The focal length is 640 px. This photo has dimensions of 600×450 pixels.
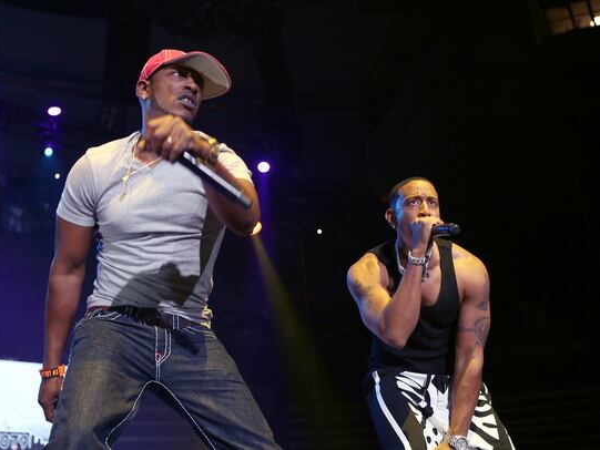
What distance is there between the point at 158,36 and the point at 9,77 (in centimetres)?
284

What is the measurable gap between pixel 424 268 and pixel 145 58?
7.82m

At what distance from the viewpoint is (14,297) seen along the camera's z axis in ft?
33.1

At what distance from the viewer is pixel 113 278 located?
2025mm

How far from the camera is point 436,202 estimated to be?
3.27m

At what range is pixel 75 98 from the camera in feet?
37.6

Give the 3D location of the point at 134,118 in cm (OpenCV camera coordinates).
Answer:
(-296, -191, 1148)

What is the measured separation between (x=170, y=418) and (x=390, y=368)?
4.68 metres

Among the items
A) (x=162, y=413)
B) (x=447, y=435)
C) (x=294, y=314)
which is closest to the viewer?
(x=447, y=435)

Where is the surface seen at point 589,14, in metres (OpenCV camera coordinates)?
(5.09, -3.70, 11.38)

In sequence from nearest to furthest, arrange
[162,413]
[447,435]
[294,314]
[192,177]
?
[192,177], [447,435], [162,413], [294,314]

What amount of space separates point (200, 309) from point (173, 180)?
1.40 feet

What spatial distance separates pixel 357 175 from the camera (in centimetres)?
1214

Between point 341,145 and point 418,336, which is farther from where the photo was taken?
point 341,145

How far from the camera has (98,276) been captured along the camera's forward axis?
209 cm

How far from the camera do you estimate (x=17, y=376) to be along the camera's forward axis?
5.26m

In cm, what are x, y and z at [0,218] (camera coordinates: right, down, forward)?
(-465, -10, 996)

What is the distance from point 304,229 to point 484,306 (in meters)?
7.50

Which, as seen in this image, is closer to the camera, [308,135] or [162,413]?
[162,413]

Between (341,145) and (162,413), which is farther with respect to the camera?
(341,145)

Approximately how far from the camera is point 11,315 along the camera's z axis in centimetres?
960

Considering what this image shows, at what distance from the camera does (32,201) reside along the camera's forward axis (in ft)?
33.2

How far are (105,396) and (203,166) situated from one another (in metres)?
0.72
